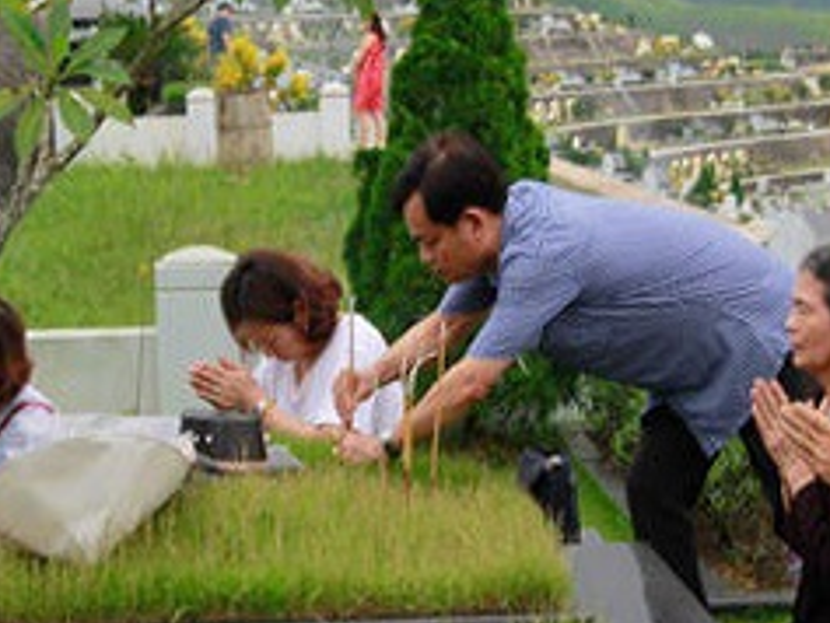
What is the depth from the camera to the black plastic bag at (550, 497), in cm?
717.6
